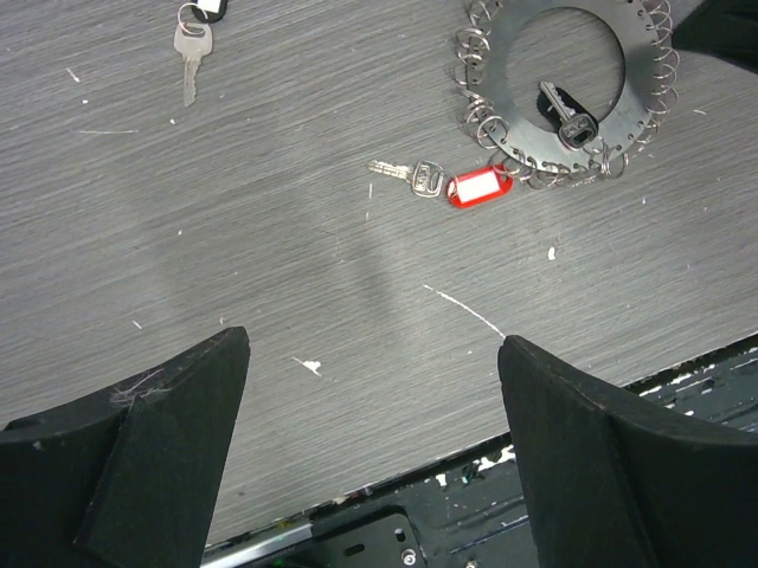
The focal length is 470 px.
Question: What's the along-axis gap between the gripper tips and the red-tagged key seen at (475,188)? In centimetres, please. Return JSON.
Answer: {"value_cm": 17.5}

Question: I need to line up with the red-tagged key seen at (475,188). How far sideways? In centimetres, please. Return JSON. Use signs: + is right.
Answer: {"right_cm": 6.8}

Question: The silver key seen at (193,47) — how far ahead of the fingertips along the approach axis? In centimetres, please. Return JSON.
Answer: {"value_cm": 22.8}

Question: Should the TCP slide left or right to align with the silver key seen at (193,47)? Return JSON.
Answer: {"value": "left"}

